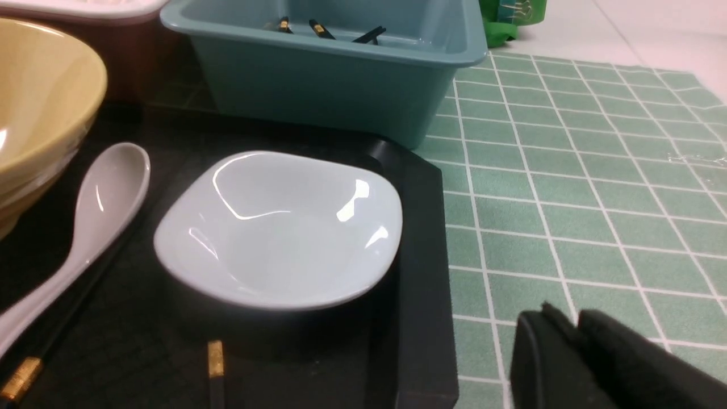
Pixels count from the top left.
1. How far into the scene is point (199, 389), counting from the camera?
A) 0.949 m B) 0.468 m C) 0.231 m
C
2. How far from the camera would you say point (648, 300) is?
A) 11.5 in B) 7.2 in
A
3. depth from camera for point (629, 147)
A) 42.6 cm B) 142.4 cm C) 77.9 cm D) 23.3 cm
A
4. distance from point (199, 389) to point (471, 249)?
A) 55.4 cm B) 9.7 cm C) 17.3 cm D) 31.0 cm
C
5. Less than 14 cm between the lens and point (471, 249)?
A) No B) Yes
A
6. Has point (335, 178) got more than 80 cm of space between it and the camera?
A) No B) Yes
A
